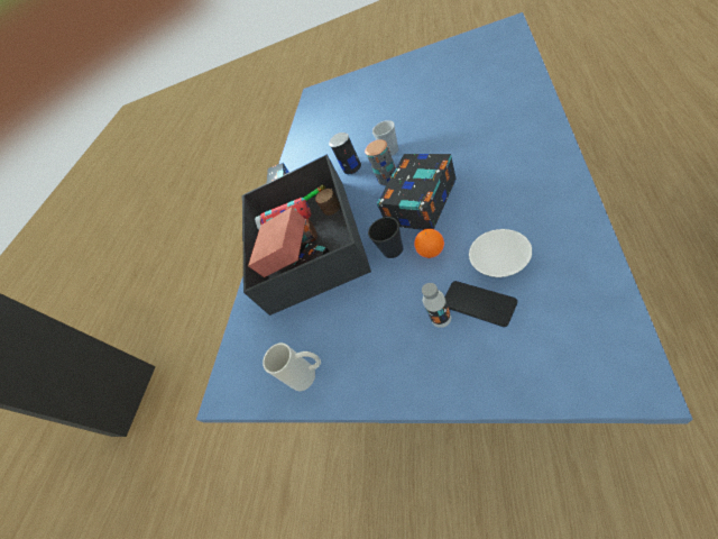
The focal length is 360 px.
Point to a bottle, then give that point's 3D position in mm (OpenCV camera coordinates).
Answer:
(435, 305), at (151, 71, 715)

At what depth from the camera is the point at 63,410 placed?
1.676 m

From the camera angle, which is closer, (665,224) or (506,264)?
(506,264)

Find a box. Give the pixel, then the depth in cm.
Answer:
(277, 243), 89.4 cm

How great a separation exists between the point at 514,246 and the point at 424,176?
0.939 ft

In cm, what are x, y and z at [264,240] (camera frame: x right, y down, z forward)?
(-24.7, -7.4, 94.9)

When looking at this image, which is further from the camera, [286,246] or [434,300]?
[286,246]

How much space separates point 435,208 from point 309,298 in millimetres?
402

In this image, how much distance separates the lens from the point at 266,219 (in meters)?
1.039

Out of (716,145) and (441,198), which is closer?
(441,198)

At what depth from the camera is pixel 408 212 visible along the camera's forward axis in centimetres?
92.2

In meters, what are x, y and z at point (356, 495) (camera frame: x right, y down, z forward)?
(-0.011, 0.853, 1.377)

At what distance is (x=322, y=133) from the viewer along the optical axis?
1.431m

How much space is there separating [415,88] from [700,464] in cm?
152.5

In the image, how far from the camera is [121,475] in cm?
180.6

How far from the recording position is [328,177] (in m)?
1.167

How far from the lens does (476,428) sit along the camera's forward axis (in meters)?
1.360

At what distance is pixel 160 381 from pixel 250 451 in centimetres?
79.9

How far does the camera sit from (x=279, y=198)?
1.183 metres

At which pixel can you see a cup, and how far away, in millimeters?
[385, 231], 945 millimeters
